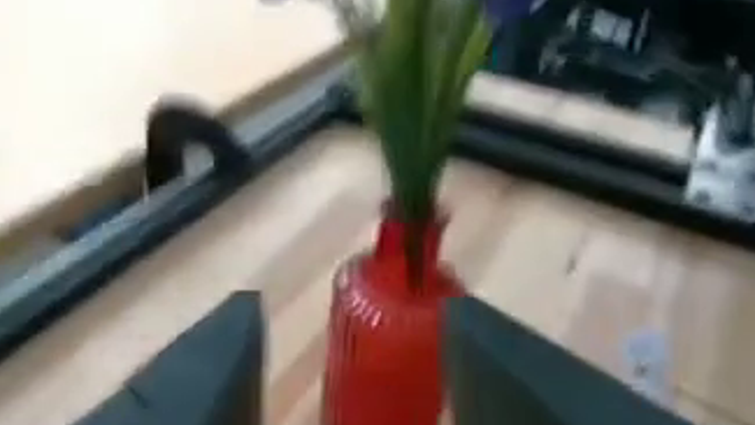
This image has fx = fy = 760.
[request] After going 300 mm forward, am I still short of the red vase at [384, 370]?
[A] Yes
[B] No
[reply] [B] No
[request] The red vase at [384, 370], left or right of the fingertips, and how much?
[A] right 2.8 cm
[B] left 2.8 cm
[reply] [A] right 2.8 cm
